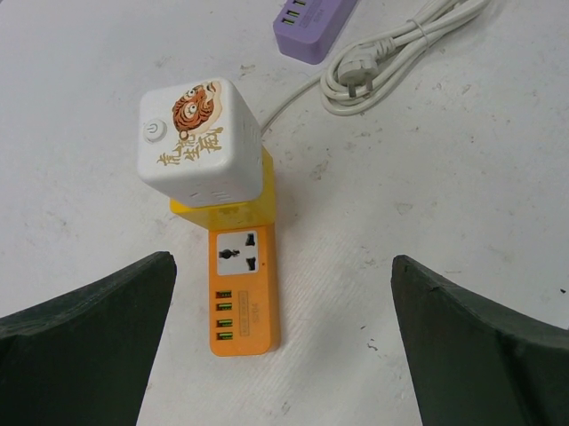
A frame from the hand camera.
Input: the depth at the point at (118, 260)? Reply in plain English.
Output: 0.362 m from the camera.
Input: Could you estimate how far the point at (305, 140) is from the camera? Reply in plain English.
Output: The camera is 0.353 m from the point at (305, 140).
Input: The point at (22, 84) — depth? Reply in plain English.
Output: Somewhere near 0.448 m.
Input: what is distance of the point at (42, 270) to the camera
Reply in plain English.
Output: 0.378 m.
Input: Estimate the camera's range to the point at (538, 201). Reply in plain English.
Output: About 0.296 m.
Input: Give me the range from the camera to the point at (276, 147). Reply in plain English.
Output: It's 0.358 m away.
